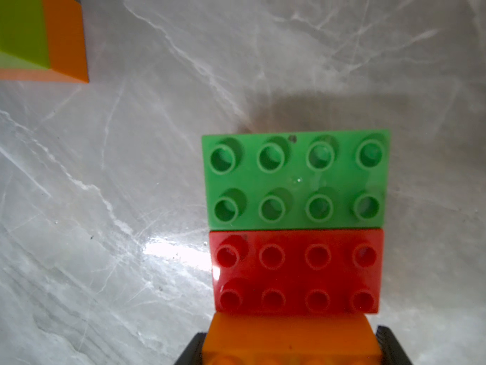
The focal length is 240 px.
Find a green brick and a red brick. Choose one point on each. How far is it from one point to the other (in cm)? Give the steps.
Green brick: at (295, 179), depth: about 8.2 cm
Red brick: at (297, 271), depth: about 8.7 cm
Gap across the image: about 3.0 cm
Depth gap = 8.7 - 8.2 = 0.5 cm
Straight-line distance = sqrt(gap across the image^2 + depth gap^2) = sqrt(3.0^2 + 0.5^2) = 3.0 cm
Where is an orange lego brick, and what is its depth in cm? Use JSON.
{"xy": [288, 342], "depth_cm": 8.4}
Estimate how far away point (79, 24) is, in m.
0.11
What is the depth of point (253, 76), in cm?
11.2
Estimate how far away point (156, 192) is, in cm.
12.7
